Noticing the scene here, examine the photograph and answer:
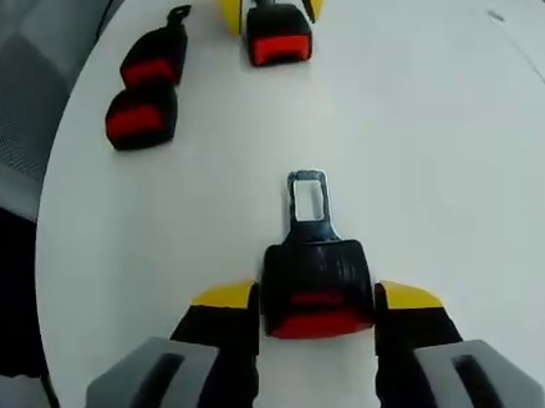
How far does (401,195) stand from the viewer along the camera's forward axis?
6.03 inches

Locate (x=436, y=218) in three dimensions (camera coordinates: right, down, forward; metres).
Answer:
(0.104, 0.012, 0.146)

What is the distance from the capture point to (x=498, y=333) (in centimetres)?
11.1

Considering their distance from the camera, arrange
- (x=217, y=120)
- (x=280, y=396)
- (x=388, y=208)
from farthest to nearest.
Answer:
(x=217, y=120), (x=388, y=208), (x=280, y=396)

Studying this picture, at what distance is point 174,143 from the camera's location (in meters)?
0.178

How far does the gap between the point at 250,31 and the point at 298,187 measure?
130 mm

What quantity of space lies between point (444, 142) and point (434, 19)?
21.2cm

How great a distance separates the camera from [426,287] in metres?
0.130

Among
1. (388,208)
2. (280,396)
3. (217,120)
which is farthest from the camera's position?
(217,120)

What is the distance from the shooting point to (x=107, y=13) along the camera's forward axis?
275 millimetres

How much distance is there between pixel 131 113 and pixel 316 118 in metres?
0.131

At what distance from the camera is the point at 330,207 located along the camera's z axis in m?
0.153

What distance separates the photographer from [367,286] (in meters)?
0.112

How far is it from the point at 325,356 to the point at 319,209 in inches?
3.27

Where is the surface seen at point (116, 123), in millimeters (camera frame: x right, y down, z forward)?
(-111, -52, 156)

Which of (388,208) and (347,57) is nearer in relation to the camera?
(388,208)

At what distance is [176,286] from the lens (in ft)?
0.461

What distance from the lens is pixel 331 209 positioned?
153 mm

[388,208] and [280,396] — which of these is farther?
[388,208]

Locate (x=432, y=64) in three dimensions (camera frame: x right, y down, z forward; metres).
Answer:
(0.158, -0.139, 0.201)

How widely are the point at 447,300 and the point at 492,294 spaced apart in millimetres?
39

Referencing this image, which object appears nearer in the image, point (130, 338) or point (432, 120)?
point (130, 338)

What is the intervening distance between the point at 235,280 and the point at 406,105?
7.07 inches
